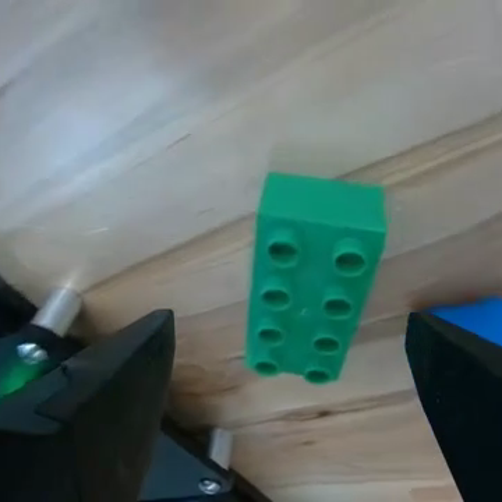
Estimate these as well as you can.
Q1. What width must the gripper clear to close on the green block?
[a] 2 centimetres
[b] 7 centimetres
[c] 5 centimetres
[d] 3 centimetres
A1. [d]

